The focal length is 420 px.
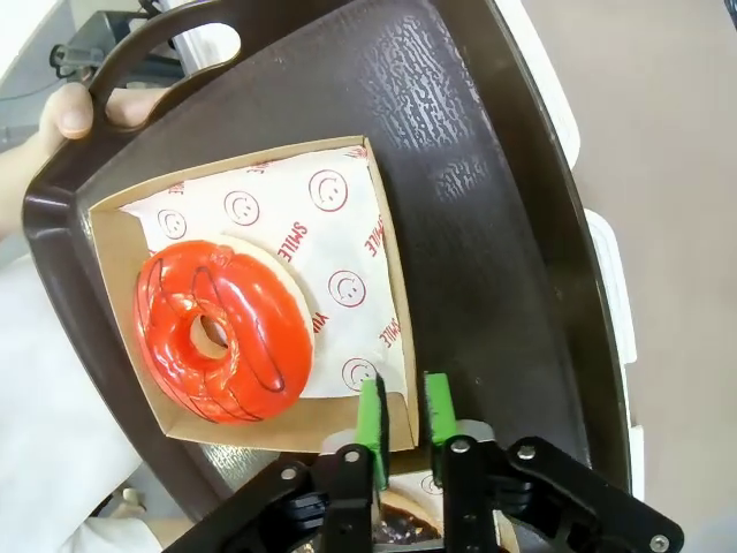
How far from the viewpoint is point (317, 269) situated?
170mm

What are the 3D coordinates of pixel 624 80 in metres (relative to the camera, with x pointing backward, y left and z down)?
(-0.314, -0.247, -0.194)

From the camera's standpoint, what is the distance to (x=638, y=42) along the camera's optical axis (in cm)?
29.6

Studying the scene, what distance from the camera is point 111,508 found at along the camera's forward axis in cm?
231.1

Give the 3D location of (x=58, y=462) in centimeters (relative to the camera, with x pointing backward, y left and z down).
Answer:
(-33.6, 33.7, 19.7)

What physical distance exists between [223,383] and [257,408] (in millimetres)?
19

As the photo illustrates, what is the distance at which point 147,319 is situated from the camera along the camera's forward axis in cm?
17.5

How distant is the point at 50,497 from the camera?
0.31 metres

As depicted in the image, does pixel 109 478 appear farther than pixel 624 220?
Yes

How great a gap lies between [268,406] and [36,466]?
1.190 feet

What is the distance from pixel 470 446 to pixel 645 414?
0.46 m

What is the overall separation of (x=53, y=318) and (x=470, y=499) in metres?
0.48

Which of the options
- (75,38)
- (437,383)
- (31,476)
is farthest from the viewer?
(75,38)

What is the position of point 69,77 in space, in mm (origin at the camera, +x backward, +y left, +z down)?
(-913, 888, -610)

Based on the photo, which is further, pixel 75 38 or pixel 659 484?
pixel 75 38

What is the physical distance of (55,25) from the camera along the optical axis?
46.29 inches

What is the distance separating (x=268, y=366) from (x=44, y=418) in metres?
0.37

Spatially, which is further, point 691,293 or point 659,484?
point 659,484

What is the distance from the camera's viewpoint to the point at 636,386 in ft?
1.33

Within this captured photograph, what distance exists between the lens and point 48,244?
0.21 meters

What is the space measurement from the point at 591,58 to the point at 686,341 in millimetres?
325

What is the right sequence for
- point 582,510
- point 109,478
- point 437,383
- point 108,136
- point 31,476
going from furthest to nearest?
point 109,478
point 31,476
point 108,136
point 437,383
point 582,510

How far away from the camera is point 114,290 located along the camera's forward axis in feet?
0.61
